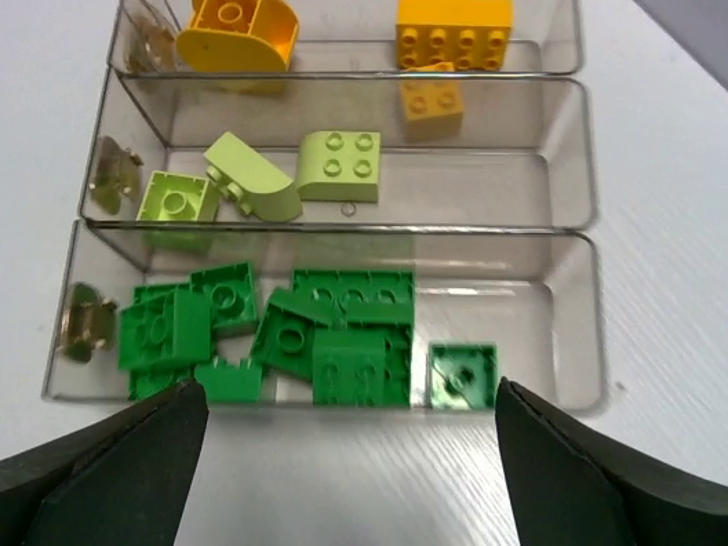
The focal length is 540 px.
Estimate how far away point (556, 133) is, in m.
0.287
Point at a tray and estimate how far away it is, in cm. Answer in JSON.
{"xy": [514, 291], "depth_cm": 28.7}
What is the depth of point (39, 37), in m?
0.344
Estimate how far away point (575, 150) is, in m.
0.257
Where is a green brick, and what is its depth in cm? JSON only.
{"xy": [337, 170], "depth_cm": 28.2}
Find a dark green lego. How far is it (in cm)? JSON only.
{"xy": [462, 370], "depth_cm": 25.7}
